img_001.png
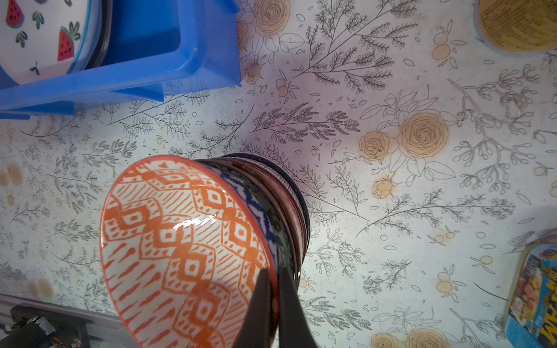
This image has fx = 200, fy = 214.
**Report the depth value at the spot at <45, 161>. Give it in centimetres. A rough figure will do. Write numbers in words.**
Thirty-two centimetres.

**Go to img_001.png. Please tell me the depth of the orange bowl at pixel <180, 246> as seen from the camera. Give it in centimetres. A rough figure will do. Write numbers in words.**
Fifteen centimetres.

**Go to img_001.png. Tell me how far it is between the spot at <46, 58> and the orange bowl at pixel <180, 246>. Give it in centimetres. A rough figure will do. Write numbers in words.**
Twenty-eight centimetres.

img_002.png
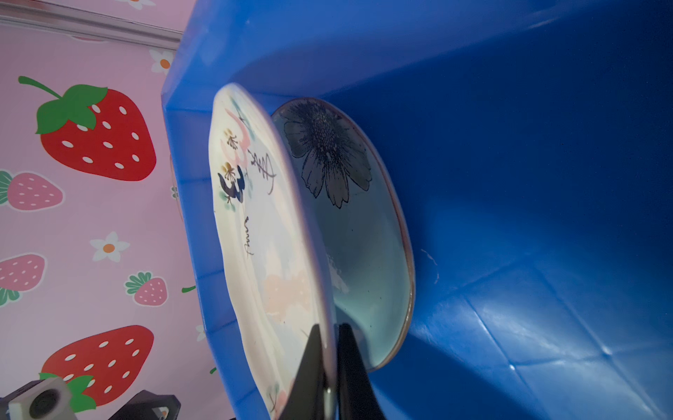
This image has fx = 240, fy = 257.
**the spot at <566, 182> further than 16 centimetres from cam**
No.

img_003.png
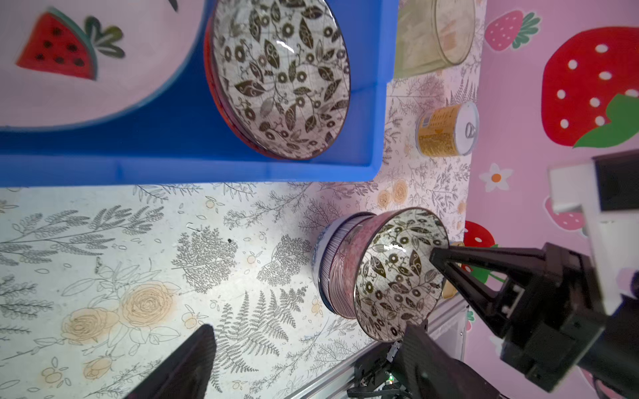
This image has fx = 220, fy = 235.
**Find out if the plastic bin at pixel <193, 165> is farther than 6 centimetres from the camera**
Yes.

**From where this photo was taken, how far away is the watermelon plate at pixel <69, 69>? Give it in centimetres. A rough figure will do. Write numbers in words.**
Thirteen centimetres.

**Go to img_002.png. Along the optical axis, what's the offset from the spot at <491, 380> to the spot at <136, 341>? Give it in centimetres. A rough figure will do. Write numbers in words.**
Forty-four centimetres.

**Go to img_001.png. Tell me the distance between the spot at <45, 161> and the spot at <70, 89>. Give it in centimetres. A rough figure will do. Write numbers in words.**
Twenty-eight centimetres.

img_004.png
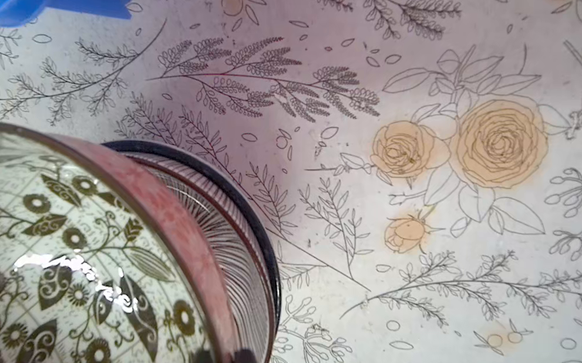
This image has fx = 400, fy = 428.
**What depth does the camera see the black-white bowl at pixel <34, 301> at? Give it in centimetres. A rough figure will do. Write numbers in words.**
Fourteen centimetres.

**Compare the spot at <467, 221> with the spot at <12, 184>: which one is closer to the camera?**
The spot at <12, 184>.

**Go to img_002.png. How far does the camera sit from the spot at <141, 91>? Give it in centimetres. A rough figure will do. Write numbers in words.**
Fifty-two centimetres.

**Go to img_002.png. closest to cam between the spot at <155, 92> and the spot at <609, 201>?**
The spot at <609, 201>.

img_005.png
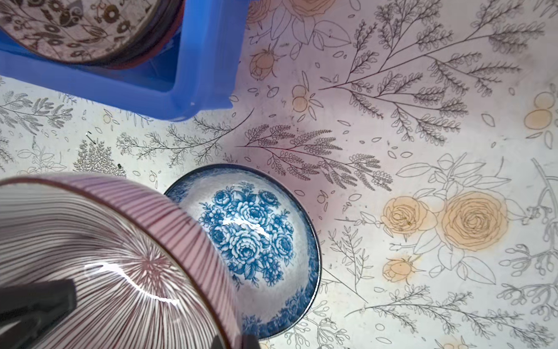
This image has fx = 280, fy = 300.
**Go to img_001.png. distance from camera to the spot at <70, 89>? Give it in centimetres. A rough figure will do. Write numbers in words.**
Fifteen centimetres.

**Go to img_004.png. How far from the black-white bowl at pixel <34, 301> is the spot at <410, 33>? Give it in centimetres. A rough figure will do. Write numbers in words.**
Nineteen centimetres.

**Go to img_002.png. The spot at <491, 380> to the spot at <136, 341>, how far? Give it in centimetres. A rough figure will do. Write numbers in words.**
Seventy-four centimetres.

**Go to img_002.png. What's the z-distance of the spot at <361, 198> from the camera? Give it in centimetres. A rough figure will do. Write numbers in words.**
Thirteen centimetres.

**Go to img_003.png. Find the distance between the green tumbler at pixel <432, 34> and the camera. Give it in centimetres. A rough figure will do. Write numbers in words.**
Twenty-three centimetres.

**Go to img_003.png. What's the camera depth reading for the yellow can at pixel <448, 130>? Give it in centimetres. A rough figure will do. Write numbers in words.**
Thirty-three centimetres.

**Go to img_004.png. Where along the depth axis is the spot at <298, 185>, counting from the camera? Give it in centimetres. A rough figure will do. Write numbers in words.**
Twenty-one centimetres.

